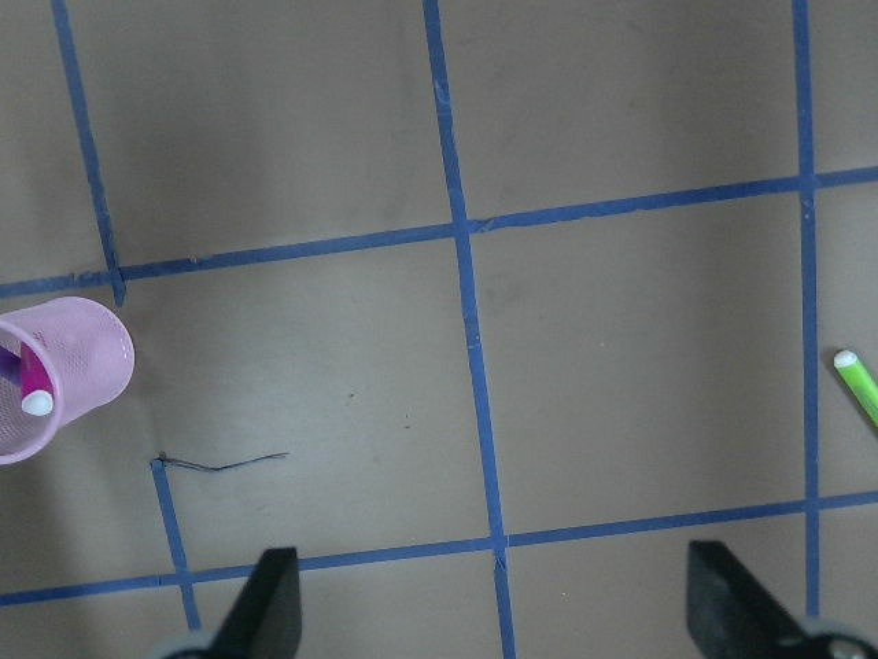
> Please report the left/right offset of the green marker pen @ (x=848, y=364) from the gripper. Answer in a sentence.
I'd say 10.7 inches to the right.
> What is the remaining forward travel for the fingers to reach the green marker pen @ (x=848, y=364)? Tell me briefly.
About 11.3 inches along the axis.
